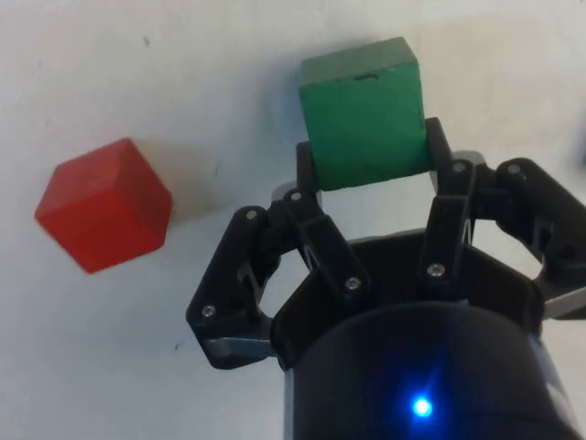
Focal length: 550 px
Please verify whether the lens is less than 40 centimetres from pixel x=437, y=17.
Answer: yes
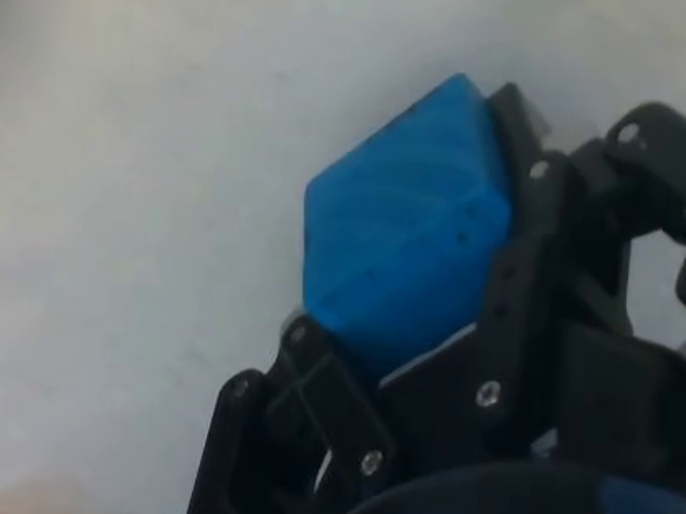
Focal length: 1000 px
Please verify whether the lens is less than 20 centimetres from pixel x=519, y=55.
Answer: no
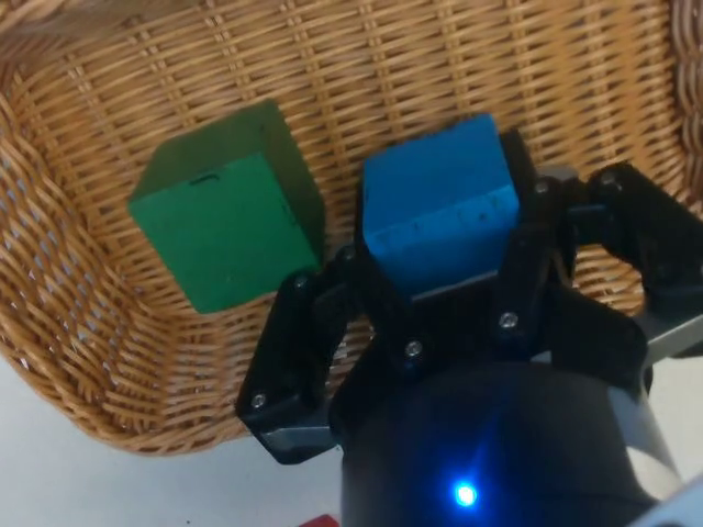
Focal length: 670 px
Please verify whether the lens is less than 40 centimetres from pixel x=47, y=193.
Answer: yes
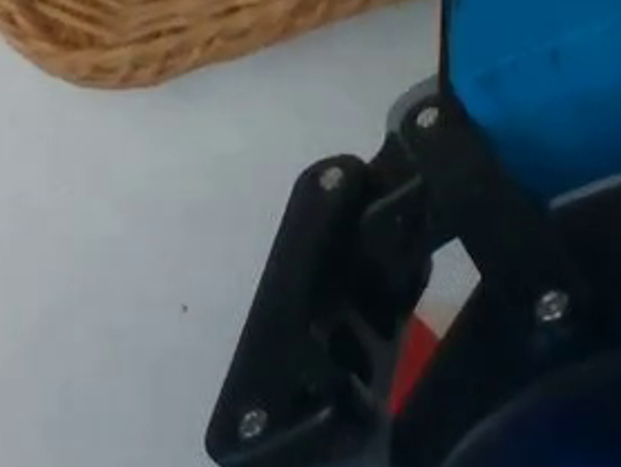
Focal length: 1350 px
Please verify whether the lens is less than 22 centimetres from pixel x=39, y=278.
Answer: no
